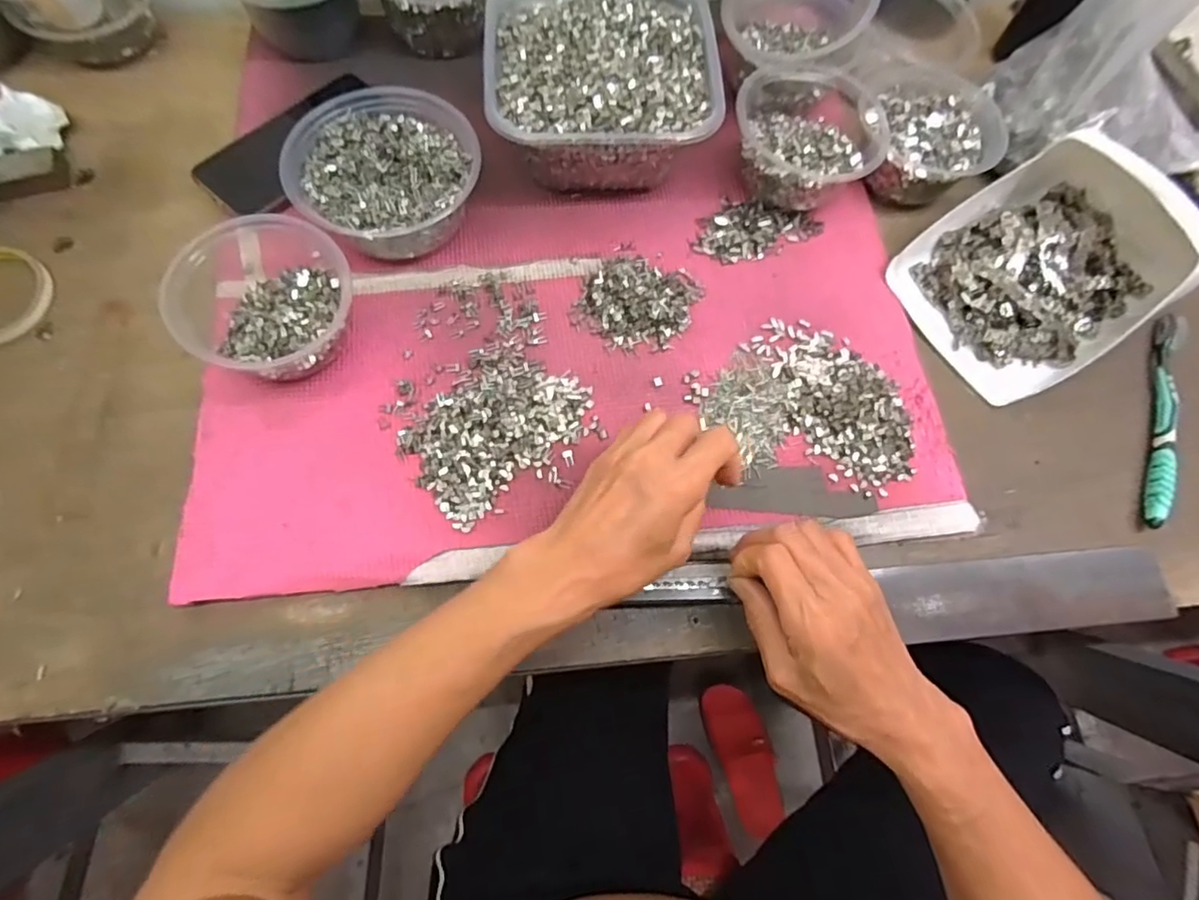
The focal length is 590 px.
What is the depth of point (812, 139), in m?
0.45
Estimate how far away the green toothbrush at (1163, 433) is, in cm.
44.5
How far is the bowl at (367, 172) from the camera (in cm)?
45.4
